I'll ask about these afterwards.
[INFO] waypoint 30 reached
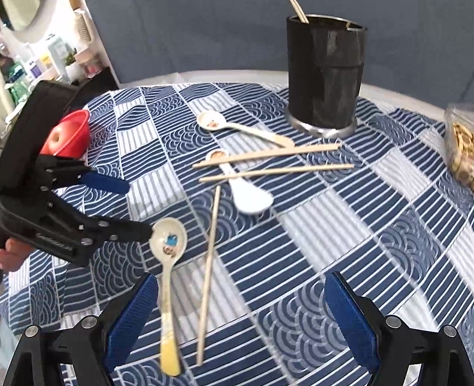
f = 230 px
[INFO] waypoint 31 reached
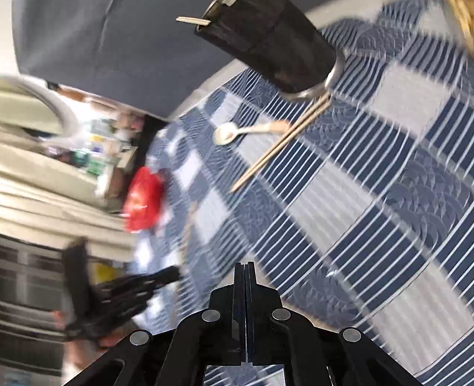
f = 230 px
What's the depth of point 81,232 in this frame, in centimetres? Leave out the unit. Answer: 103.4
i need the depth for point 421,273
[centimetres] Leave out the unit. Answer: 13.3
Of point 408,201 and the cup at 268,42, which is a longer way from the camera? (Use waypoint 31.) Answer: cup at 268,42
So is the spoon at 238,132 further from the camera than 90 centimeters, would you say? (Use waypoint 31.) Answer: no
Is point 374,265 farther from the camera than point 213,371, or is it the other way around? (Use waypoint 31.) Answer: point 213,371
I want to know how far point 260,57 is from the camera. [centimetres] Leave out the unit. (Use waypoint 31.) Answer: 22.3
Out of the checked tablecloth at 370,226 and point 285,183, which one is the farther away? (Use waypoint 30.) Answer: point 285,183
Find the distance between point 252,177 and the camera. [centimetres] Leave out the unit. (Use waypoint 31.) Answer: 32.5
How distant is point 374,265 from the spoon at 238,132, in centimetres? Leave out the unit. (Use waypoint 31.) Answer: 27.7
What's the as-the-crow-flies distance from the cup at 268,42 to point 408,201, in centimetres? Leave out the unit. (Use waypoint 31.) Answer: 20.4
